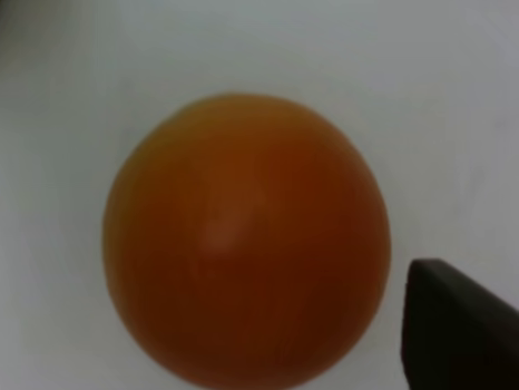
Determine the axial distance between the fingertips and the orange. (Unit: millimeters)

about 21 millimetres

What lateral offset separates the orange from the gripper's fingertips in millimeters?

right 13 millimetres

